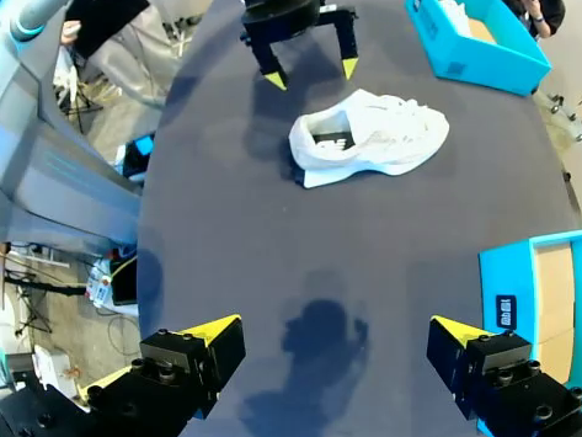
Relative to the camera, the spot at (311, 400) sits at a depth of 35.0 cm.
Looking at the spot at (174, 192) and the spot at (398, 256), the camera sits closer to the spot at (398, 256).
Measured from the camera, the spot at (422, 43) is 49.6 cm away.
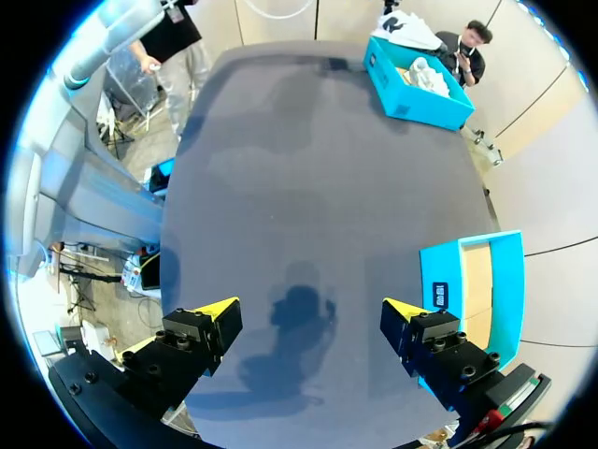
Relative to the camera, the spot at (232, 240) sits at a depth of 40.9 cm.
Looking at the spot at (258, 98) and the spot at (155, 265), the camera sits closer to the spot at (258, 98).
Measured from the camera, the spot at (420, 142) is 49.0 cm away.
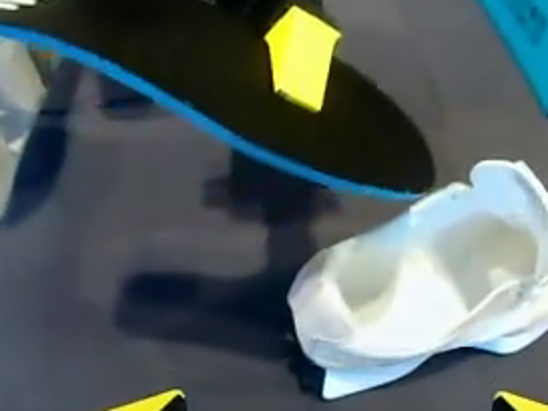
Relative to the camera, the spot at (255, 145) sits at a depth of 13.5 cm.
Looking at the spot at (169, 49) and the spot at (163, 207), the camera sits closer to the spot at (169, 49).
Measured from the camera, the spot at (324, 53) is 16.8 cm away.
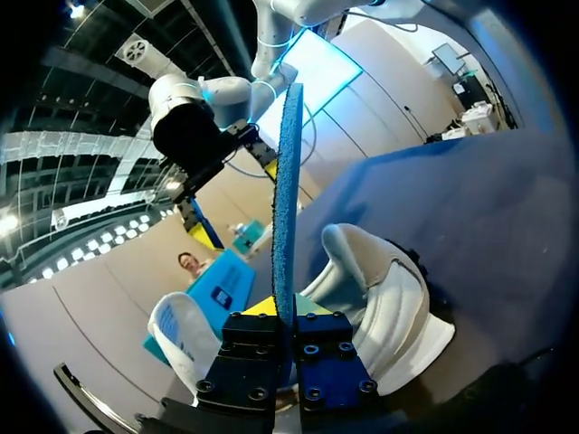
Relative to the camera, the spot at (295, 138) sits at a depth of 7.1 cm.
Looking at the spot at (387, 271) and the spot at (138, 320), the camera sits closer to the spot at (387, 271).
Measured from the camera, the spot at (378, 253) is 8.9 cm away.
